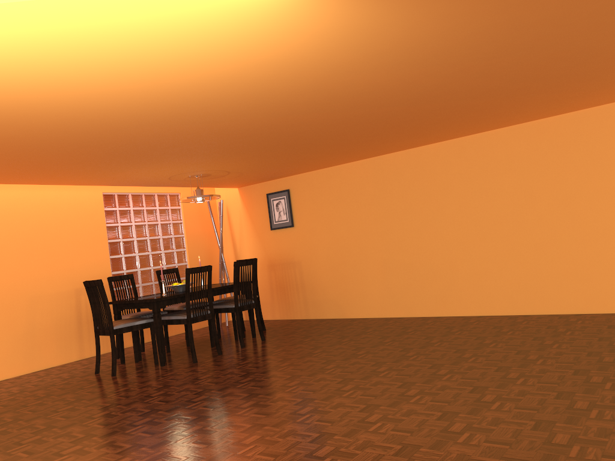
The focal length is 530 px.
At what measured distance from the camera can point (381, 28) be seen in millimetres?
2184

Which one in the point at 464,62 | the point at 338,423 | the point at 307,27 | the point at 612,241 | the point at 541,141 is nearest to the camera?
the point at 307,27

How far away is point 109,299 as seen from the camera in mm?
5723

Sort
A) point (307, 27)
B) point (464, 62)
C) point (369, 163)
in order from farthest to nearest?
1. point (369, 163)
2. point (464, 62)
3. point (307, 27)

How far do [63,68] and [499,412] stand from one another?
2.42 m

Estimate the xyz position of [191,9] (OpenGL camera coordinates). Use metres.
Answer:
(-0.39, 0.75, -1.82)

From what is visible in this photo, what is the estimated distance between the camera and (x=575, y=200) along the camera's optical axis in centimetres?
453

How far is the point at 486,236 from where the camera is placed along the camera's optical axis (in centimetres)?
500

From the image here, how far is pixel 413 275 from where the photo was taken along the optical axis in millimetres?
5468

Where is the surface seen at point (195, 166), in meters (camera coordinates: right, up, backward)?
(-1.03, 0.59, -4.89)

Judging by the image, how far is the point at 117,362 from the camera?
16.3ft

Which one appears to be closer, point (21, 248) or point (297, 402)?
point (297, 402)

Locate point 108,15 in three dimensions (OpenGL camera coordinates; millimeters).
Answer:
(-666, 721, -1783)

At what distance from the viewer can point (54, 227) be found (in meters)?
5.34

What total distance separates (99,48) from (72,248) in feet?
12.7

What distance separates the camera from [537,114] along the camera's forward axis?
14.6 feet

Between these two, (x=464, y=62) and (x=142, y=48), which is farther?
(x=464, y=62)

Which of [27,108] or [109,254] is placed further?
[109,254]

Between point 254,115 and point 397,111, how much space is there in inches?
41.0

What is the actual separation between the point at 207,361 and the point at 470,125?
3.00 meters

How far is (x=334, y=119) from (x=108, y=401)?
2.44 meters

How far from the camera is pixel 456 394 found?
110 inches

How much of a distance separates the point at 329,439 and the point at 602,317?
3.00 m
